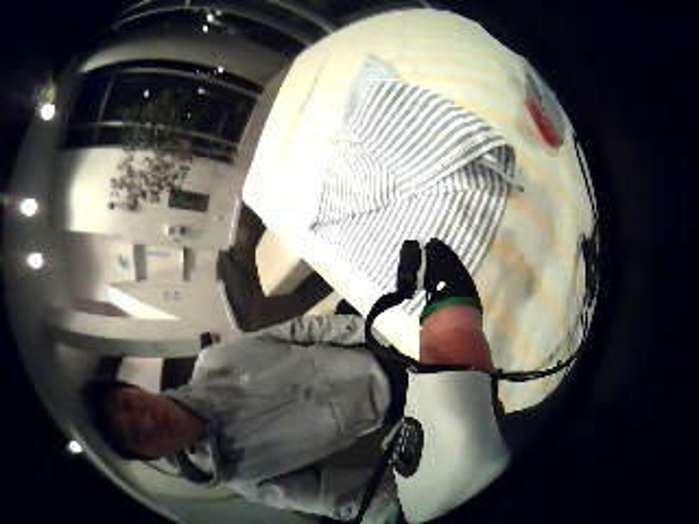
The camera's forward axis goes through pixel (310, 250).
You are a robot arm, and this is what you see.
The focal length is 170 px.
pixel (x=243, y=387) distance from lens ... 11 in
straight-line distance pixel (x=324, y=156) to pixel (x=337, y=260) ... 10 in
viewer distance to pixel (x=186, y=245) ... 111 in
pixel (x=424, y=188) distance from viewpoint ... 8 in
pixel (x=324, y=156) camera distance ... 15 in
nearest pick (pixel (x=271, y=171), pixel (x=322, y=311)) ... pixel (x=271, y=171)
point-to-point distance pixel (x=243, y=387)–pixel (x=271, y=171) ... 27 in
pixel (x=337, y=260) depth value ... 13 in
